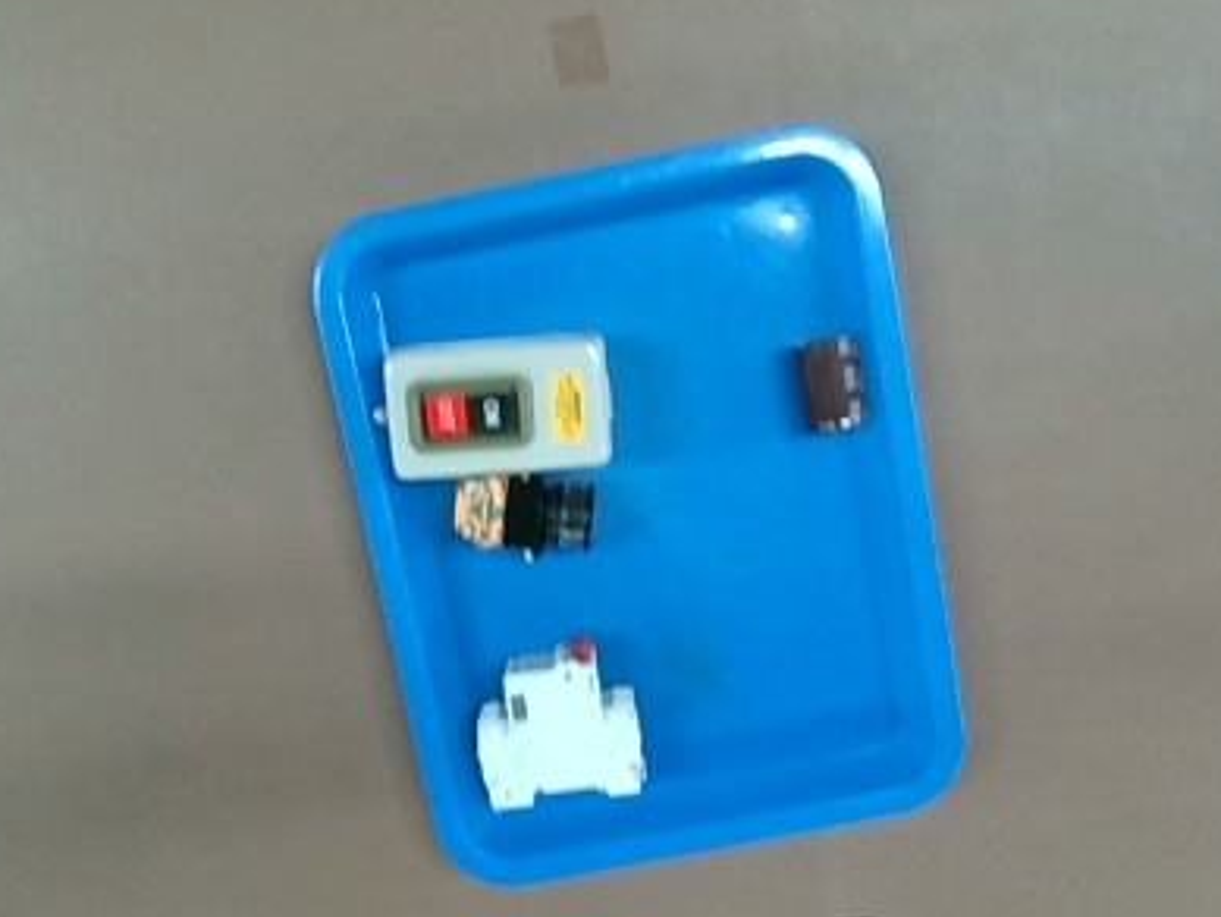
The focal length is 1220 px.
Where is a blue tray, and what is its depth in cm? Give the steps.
Position in the image: (758, 588)
Opposite edges: (583, 173), (717, 844)
Span in the image = sqrt((717 - 583)^2 + (844 - 173)^2) = 684 px
Actual span ≈ 33.0 cm
Distance = focal length * actual span / span in the image = 1220 * 33.0 / 684 = 58.9 cm
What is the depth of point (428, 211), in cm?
55.7
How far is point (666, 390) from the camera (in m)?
0.59
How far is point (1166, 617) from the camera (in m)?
0.61
